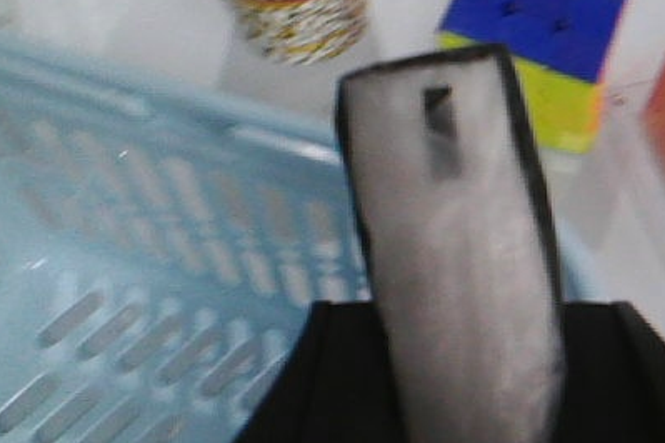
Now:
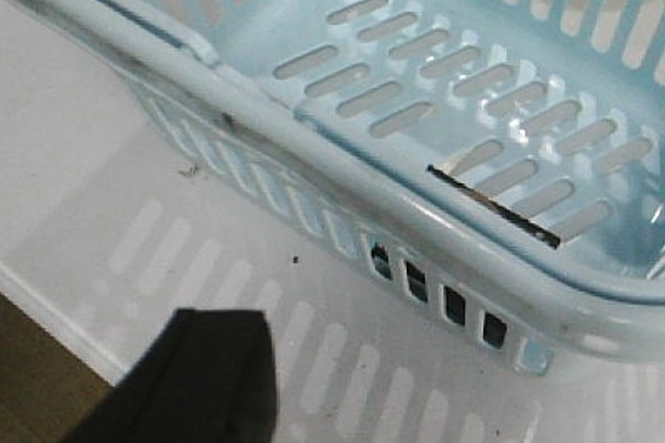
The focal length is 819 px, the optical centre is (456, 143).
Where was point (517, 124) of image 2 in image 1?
hidden
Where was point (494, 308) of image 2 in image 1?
out of view
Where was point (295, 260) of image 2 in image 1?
out of view
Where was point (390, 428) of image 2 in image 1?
out of view
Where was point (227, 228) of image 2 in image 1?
out of view
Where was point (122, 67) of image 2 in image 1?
out of view
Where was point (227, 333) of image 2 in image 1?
on the gripper
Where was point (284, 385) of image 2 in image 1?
out of view
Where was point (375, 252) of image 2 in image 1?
out of view
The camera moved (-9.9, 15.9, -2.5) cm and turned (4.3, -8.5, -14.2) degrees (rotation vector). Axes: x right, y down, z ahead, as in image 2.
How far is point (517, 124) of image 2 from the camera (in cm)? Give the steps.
Match in image 1: hidden, so can't triangulate
Depth by eye ≈ 44.4 cm
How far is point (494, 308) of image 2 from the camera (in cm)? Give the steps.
Match in image 1: out of view, so can't triangulate
Depth by eye ≈ 22.1 cm
